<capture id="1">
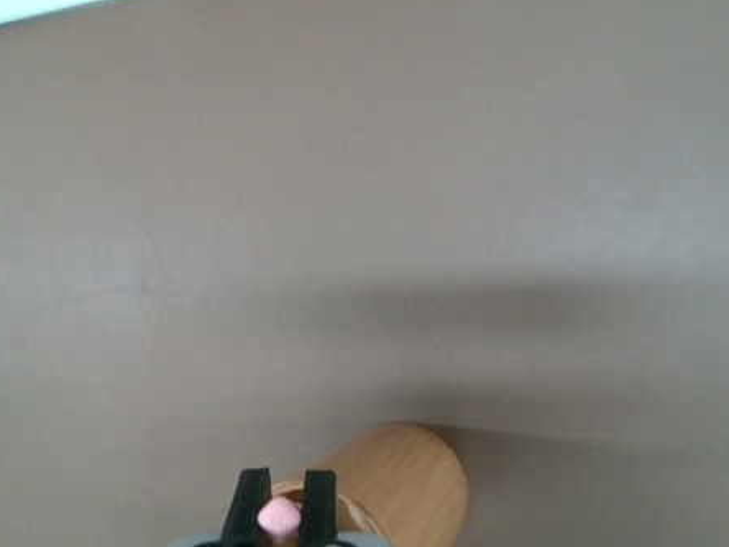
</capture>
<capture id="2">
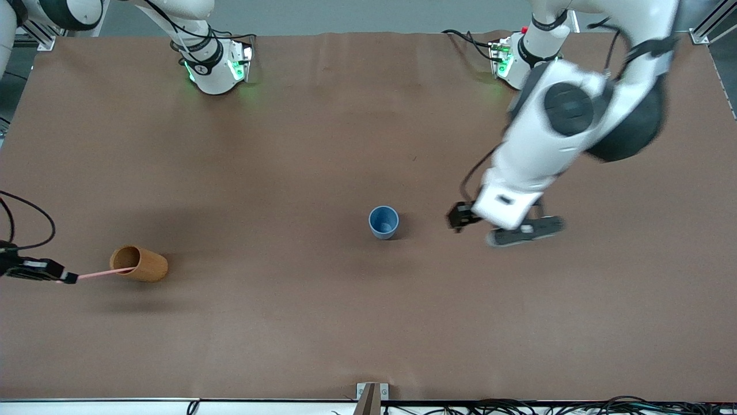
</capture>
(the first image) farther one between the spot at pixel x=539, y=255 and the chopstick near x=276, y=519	the spot at pixel x=539, y=255
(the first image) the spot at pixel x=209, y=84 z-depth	0.431 m
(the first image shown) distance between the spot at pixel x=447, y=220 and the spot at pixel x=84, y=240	0.275 m
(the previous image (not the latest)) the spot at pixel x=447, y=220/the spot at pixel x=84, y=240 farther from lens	the spot at pixel x=84, y=240
